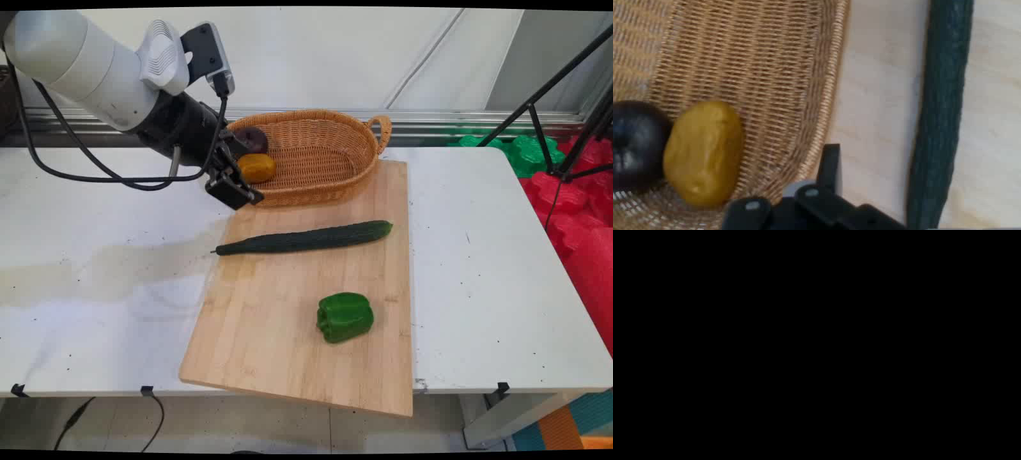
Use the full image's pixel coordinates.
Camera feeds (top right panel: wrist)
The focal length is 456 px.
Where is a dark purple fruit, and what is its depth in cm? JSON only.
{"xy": [635, 144], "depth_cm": 39.3}
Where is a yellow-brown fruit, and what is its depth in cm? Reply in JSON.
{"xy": [705, 154], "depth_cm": 38.6}
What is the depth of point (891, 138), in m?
0.403
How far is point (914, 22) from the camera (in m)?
0.432
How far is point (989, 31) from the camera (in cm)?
41.2
